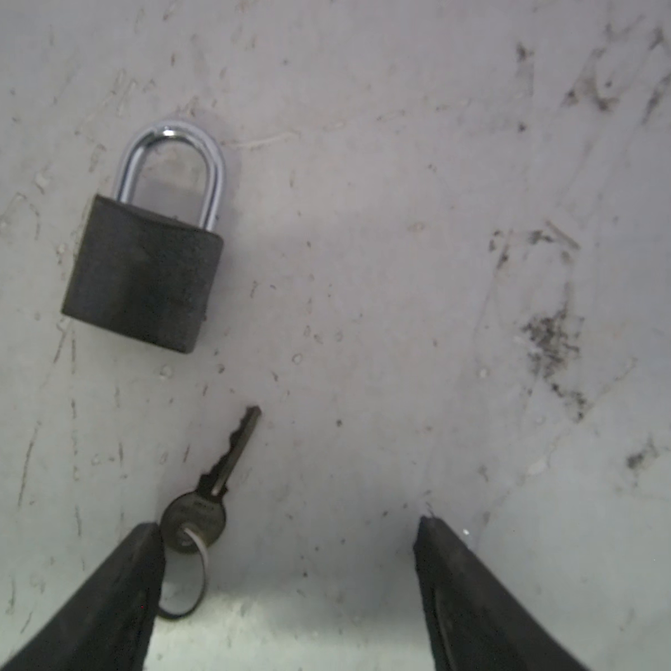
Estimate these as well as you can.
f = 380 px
Is the claim 'the key seen at (198, 511) is not on the right side of the photo' correct?
=> yes
Pushing it away from the image centre, which direction does the padlock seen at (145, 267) go: left or right?
=> left
